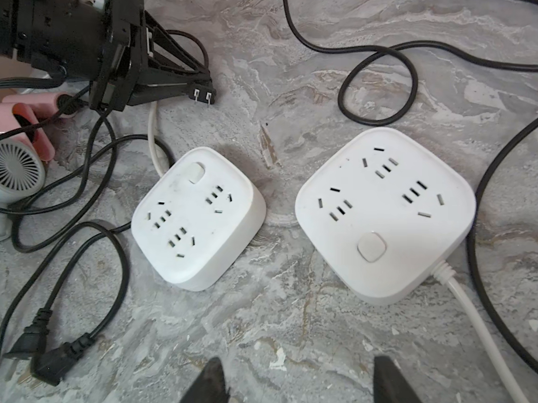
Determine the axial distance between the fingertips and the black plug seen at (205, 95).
28.0 centimetres
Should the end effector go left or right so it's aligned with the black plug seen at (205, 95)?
Left
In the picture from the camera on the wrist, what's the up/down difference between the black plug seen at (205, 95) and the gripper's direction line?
Up 3.1 centimetres
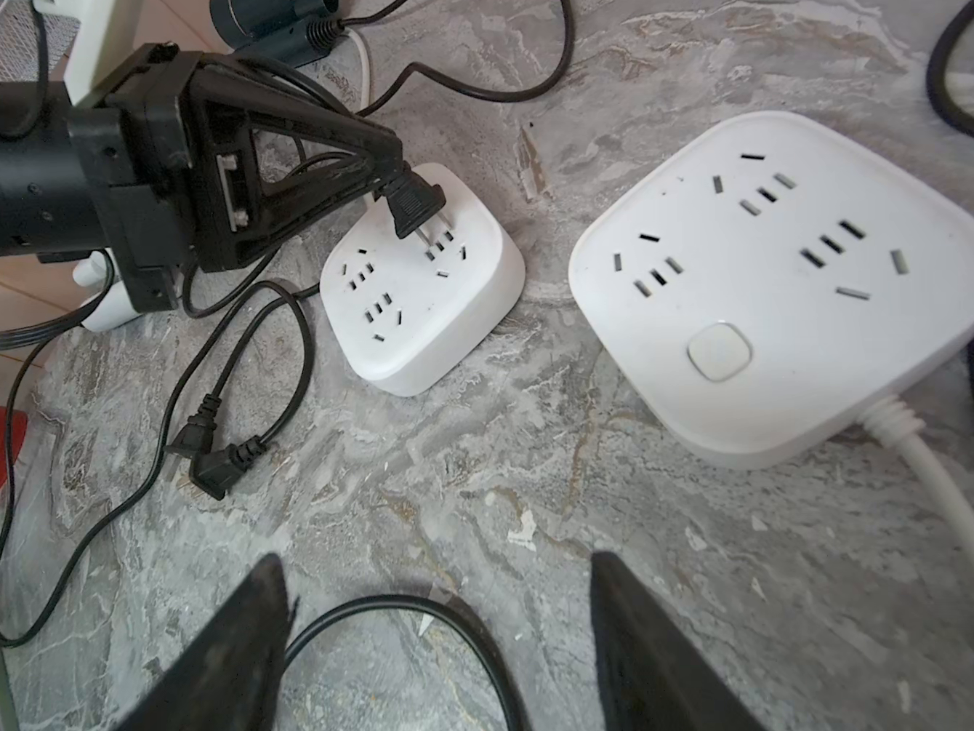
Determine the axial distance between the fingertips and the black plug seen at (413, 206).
15.6 centimetres
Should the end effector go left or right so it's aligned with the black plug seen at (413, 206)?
Left
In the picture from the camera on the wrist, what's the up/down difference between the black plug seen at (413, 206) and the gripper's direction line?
Up 2.5 centimetres
